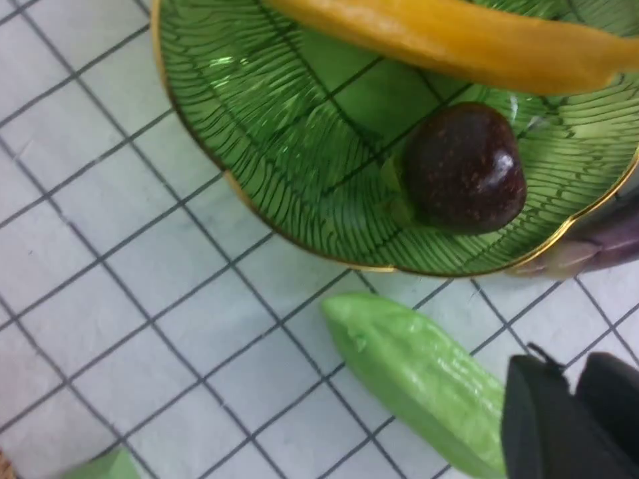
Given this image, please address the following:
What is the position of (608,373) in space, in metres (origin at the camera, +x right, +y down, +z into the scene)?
(0.051, 0.024, 0.105)

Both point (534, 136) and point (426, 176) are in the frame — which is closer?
point (426, 176)

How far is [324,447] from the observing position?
306mm

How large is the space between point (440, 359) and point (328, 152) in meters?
0.119

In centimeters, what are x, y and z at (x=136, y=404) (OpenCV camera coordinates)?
(-8.9, 8.0, 29.4)

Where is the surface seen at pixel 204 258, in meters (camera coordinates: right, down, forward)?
(-0.058, 0.010, 0.306)

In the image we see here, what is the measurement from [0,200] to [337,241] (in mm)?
164

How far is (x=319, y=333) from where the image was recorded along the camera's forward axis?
311 mm

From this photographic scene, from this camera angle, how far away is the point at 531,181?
1.038 ft

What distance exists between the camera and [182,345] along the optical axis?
0.300 metres

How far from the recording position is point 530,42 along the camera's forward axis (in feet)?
0.911

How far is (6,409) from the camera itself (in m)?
0.285

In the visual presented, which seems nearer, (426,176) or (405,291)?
(426,176)

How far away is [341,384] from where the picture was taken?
311mm

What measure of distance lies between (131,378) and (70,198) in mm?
93

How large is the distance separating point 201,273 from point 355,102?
0.119 metres

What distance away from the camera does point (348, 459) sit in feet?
1.011

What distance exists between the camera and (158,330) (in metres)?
0.300

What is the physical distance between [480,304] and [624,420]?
0.760ft

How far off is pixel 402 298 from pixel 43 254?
0.595 ft
